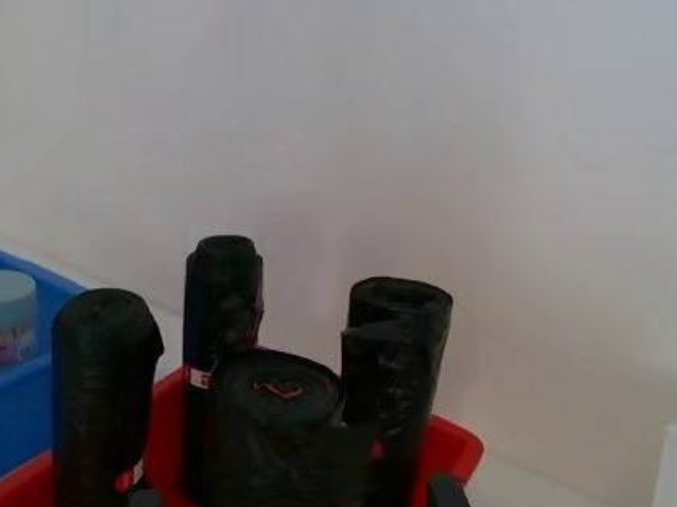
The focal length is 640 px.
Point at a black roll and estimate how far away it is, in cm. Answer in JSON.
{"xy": [109, 345], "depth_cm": 23.3}
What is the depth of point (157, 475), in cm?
37.9
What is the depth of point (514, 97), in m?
0.378
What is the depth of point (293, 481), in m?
0.202
